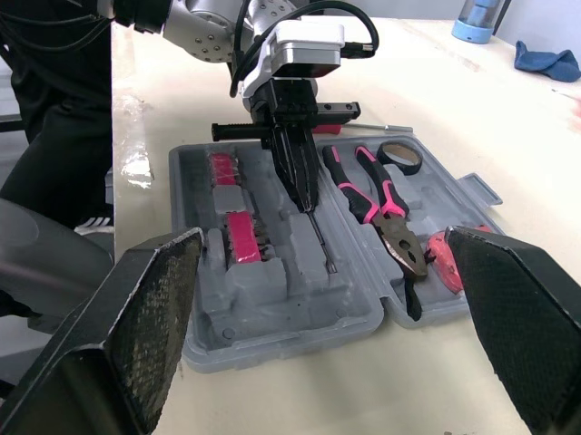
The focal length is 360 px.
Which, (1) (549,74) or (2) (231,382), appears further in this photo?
(1) (549,74)

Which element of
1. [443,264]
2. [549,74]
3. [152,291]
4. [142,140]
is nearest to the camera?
[152,291]

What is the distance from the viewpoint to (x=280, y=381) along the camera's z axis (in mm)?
187

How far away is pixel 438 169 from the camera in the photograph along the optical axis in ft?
1.091

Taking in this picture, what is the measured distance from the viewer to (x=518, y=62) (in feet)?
2.022

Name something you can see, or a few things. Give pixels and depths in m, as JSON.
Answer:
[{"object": "black tape roll", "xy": [399, 156], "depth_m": 0.337}]

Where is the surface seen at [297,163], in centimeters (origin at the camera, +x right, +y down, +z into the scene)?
(0.5, -4.4, 27.4)

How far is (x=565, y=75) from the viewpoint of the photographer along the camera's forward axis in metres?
0.604

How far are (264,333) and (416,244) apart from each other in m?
0.126

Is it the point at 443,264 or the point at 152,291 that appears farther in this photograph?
the point at 443,264

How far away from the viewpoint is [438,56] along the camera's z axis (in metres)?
0.654

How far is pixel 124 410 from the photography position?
0.192 feet

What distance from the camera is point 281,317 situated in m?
0.211

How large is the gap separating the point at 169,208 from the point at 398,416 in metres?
0.204

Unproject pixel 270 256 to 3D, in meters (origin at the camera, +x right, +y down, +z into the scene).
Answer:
(-0.014, 0.024, 0.238)

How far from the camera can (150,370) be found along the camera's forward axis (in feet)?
0.216

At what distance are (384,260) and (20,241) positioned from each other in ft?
1.074

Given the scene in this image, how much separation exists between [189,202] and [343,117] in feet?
0.462
